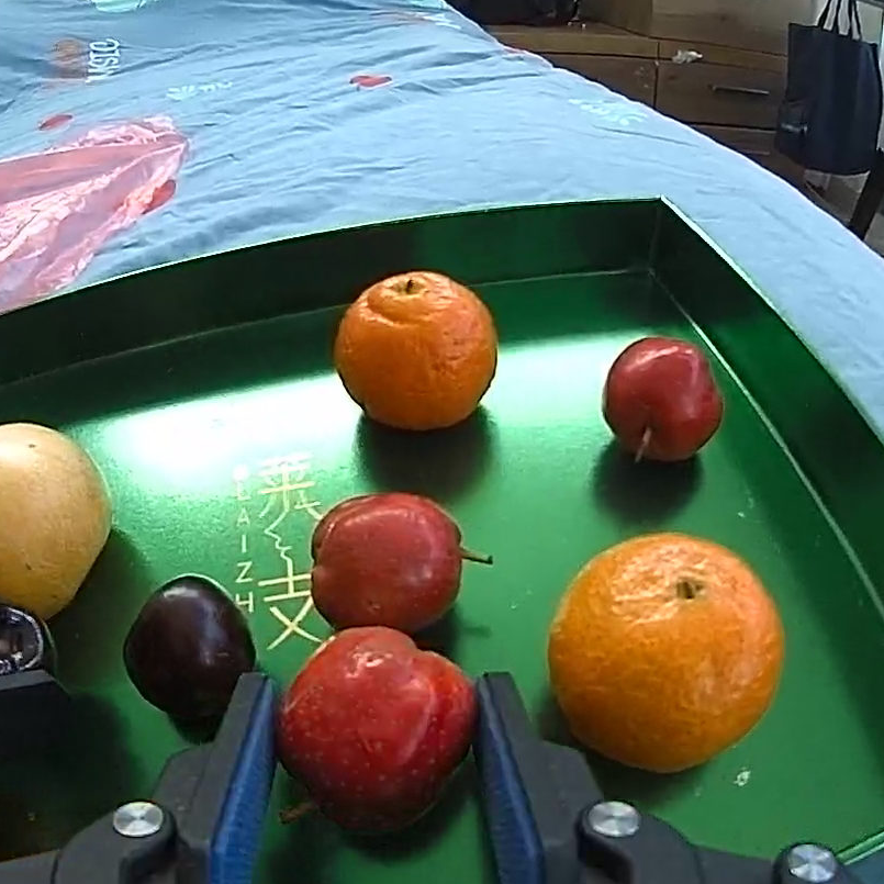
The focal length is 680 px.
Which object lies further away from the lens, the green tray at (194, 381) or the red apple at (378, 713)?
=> the green tray
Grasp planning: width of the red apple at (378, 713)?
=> 0.030 meters
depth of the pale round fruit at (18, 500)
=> 0.140 meters
